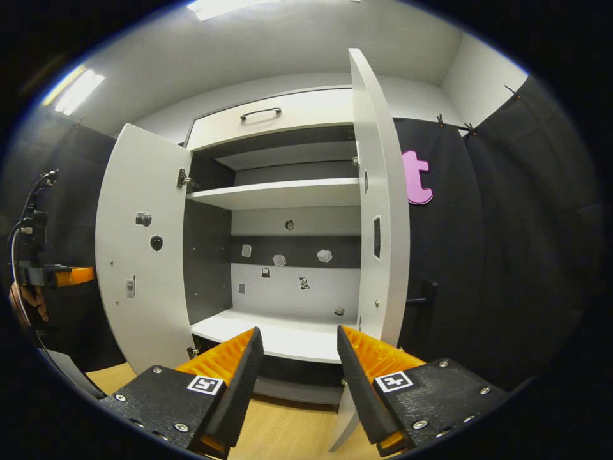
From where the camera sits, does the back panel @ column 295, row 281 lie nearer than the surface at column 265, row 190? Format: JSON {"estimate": false}
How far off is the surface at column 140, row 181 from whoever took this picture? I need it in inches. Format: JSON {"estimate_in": 15}
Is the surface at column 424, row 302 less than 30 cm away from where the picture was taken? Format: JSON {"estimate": false}
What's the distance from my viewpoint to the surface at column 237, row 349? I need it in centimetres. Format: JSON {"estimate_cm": 11}
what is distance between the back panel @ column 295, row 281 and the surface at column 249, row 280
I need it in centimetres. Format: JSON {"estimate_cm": 20}
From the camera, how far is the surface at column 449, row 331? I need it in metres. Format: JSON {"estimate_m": 0.66}
